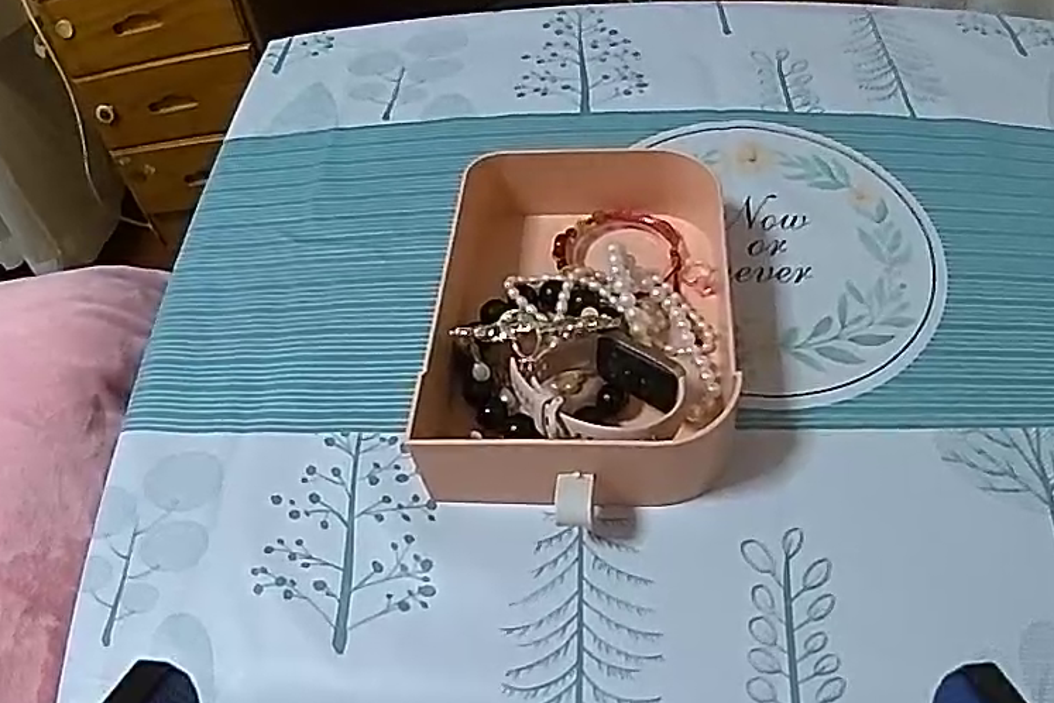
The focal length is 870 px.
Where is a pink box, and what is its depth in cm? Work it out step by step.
Location: (517, 196)
Endpoints: (431, 328), (733, 328)
Size in the image = 733 - 431 = 302 px
Actual size ~ 14.4 cm
Distance = focal length * actual size / size in the image = 870 * 14.4 / 302 = 41.5 cm
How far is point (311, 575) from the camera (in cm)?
36.4
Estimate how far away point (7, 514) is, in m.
0.56
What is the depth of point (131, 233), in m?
1.42
